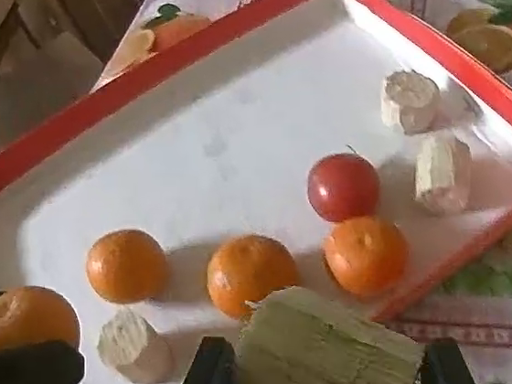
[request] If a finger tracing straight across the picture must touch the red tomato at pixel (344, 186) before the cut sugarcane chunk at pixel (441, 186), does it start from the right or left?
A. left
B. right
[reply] A. left
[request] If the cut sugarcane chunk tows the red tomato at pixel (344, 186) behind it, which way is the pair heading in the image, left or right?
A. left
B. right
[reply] B. right
